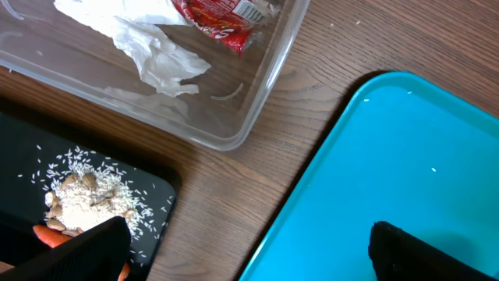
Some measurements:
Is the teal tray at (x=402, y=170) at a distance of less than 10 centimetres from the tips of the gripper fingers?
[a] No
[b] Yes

a

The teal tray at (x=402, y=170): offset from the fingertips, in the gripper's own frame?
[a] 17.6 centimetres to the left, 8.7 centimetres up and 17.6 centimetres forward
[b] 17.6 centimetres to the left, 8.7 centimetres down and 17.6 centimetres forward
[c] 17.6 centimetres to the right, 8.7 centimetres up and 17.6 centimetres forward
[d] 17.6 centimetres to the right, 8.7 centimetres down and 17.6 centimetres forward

d

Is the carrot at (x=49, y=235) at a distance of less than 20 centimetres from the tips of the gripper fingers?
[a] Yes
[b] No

b

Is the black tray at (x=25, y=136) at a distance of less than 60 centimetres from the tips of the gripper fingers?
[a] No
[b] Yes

b

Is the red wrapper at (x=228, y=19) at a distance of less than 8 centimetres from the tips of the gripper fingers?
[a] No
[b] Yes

a

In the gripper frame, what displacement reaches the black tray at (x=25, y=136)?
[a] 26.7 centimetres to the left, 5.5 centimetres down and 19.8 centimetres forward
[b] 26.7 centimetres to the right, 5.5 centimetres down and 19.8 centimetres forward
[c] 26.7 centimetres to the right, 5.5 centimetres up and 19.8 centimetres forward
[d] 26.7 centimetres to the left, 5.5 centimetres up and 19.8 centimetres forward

a

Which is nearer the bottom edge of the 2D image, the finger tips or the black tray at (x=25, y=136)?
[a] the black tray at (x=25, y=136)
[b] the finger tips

b

